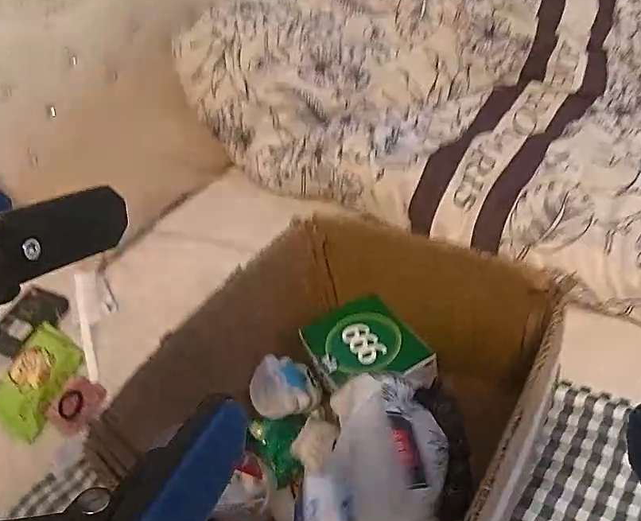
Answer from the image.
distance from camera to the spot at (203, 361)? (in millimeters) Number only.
352
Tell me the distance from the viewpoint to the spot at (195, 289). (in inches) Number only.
24.3
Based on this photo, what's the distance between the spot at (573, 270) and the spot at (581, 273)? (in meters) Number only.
0.010
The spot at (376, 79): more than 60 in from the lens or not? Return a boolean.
False
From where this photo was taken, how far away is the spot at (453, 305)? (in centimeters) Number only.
36.8
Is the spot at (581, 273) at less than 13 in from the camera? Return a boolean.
False
